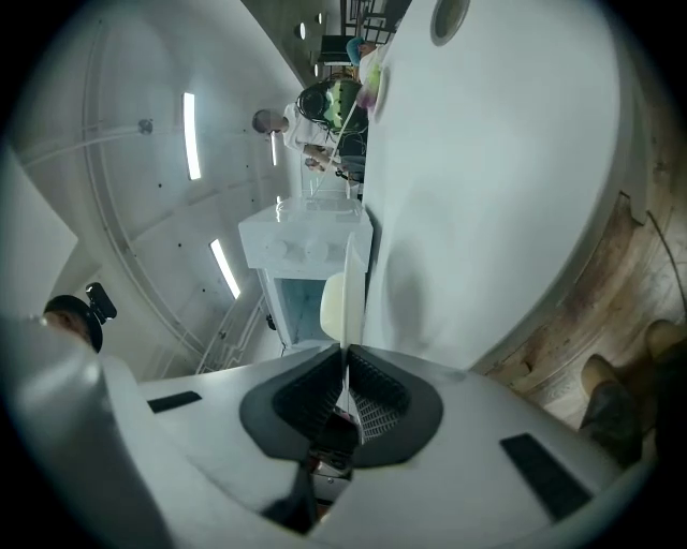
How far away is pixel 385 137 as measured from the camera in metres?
0.25

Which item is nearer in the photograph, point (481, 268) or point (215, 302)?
point (481, 268)

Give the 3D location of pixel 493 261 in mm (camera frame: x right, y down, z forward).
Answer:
(72, -4, 63)

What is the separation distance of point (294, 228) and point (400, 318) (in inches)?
8.37

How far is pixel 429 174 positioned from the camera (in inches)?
4.69

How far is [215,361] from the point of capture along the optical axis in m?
2.47

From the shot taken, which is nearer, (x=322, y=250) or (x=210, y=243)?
(x=322, y=250)

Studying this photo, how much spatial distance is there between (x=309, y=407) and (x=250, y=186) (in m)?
5.87

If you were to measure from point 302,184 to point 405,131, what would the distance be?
633.3 centimetres

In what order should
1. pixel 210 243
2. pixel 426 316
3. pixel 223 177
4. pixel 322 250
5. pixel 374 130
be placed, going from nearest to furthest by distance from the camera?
pixel 426 316 < pixel 322 250 < pixel 374 130 < pixel 210 243 < pixel 223 177

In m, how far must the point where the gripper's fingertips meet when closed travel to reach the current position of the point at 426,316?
0.08

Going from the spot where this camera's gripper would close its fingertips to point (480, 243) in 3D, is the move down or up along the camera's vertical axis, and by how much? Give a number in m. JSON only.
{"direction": "up", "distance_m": 0.067}

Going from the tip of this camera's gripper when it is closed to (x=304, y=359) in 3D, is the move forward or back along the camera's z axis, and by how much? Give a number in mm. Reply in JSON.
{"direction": "back", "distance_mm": 24}

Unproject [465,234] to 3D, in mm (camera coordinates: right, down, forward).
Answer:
(72, -22, 83)

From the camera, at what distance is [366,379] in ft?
0.27

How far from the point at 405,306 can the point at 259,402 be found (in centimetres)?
16.3

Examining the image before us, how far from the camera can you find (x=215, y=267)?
3192 mm

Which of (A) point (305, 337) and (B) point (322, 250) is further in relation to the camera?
(A) point (305, 337)

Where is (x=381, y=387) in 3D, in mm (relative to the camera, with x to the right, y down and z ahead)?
(19, 61, 72)

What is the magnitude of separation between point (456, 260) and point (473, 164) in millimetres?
59

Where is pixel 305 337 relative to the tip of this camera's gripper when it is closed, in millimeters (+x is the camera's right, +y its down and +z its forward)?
(-135, 183, 429)

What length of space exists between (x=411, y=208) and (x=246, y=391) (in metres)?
0.19

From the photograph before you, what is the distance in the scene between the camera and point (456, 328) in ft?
0.29

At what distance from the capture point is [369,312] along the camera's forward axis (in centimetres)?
36.9

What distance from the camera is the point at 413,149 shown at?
14.4 cm

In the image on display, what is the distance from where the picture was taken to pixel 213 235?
3.08 metres

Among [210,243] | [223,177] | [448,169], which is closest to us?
[448,169]
